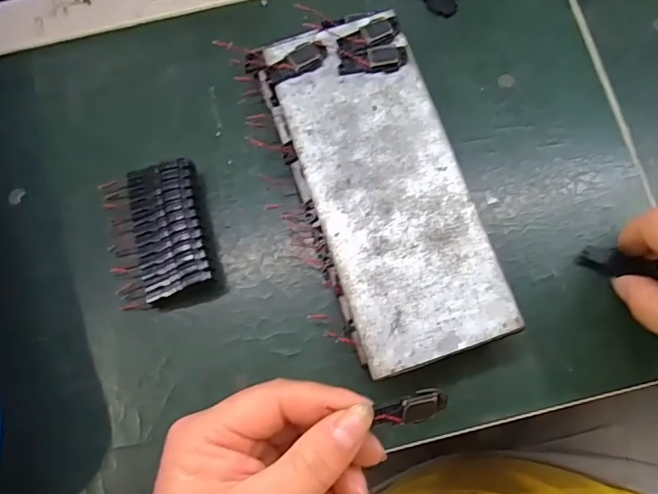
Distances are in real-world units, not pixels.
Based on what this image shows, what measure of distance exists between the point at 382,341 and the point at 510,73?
7.46 inches

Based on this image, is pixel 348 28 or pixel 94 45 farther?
pixel 94 45

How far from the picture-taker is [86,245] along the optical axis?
308mm

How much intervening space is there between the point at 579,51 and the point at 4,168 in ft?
1.186

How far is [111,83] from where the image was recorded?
13.58 inches

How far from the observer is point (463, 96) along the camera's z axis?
0.309 metres

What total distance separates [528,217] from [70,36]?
0.314 m

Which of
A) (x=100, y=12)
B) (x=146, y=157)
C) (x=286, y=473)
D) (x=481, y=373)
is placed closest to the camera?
(x=286, y=473)

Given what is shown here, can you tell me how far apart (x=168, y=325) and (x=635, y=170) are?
11.11 inches

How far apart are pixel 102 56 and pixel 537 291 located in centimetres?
30.8

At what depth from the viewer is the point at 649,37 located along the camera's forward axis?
0.305 metres

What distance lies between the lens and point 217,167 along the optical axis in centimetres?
31.5

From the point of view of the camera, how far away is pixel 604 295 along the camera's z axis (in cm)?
26.1

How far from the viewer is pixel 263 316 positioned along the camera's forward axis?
11.07 inches

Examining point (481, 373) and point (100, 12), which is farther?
point (100, 12)

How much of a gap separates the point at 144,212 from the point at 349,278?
126 mm

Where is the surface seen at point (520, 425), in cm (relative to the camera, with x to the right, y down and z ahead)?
(19.5, 18.2, 47.5)

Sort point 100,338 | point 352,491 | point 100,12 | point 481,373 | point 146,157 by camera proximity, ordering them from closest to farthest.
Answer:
point 352,491, point 481,373, point 100,338, point 146,157, point 100,12

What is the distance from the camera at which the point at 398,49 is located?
0.946 ft

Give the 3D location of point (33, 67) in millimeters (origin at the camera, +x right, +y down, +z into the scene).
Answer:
(-186, -113, 355)

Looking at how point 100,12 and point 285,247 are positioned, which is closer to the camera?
point 285,247

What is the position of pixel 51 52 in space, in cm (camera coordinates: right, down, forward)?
(-17.6, -12.3, 35.6)

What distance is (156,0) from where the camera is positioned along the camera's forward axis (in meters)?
0.359
